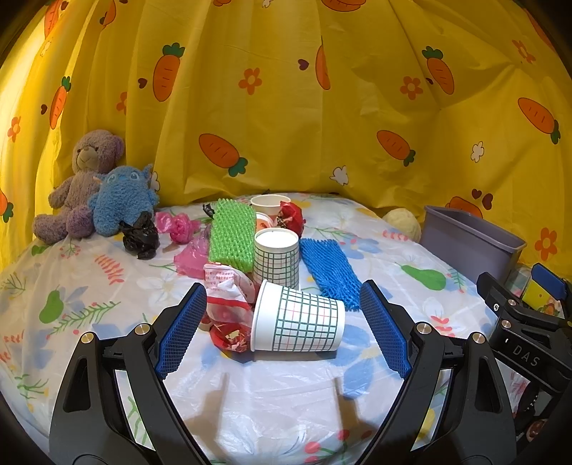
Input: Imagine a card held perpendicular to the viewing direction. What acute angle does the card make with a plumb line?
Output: About 25 deg.
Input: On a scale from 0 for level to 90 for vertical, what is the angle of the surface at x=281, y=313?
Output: About 35 deg.
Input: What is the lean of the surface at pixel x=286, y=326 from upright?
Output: About 36 deg.
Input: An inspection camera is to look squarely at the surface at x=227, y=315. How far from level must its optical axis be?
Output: About 19 deg.
